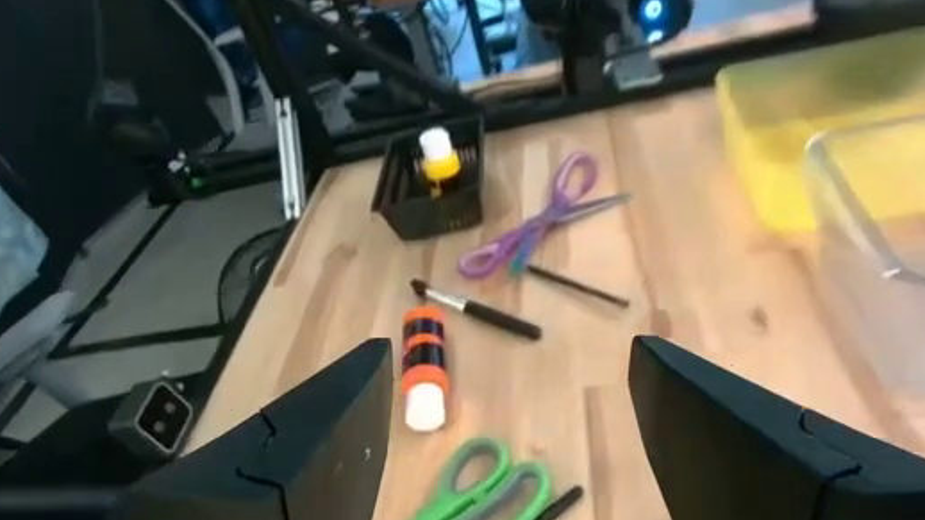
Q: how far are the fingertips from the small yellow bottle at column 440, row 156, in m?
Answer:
0.448
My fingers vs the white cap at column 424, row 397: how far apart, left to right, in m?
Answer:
left: 0.043
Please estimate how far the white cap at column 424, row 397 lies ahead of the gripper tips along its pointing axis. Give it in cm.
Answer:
24.6
